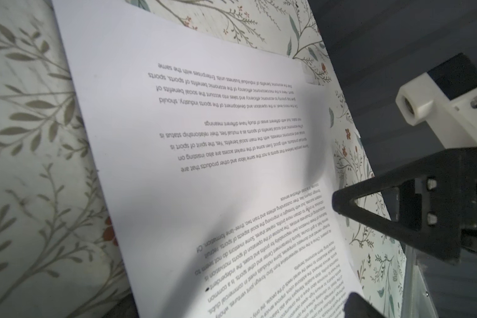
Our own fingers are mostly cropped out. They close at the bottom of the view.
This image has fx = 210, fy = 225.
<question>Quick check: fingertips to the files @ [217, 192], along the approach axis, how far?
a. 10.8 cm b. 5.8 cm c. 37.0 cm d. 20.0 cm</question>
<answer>b.</answer>
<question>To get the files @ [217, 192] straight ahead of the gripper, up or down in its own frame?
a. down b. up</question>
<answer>b.</answer>
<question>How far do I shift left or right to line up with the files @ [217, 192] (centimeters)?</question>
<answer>Left: 1.4 cm</answer>
